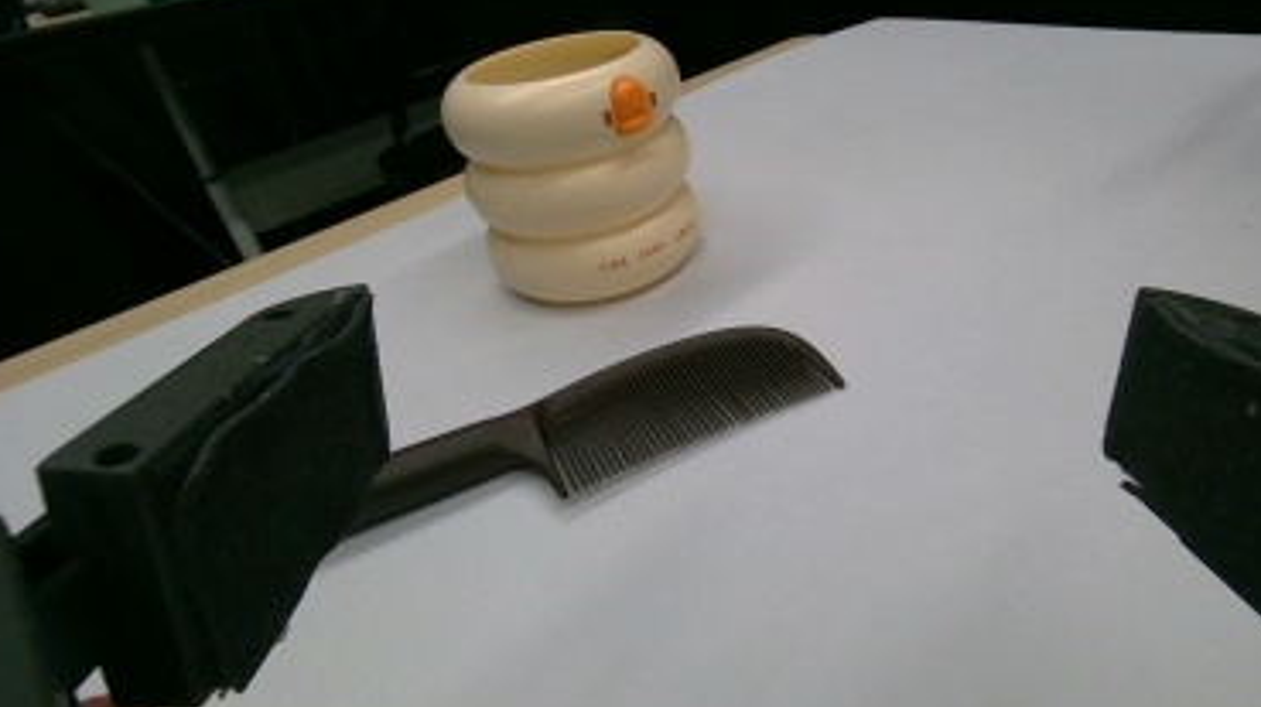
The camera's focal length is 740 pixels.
Question: Not the length, the width: how wide is the cream ribbed holder at (558, 121)?
Answer: 9.5 centimeters

Question: what depth is the cream ribbed holder at (558, 121) at
Answer: 28.3 centimeters

Question: How far does the camera sit from the comb at (733, 373)?
Answer: 26.5 centimeters

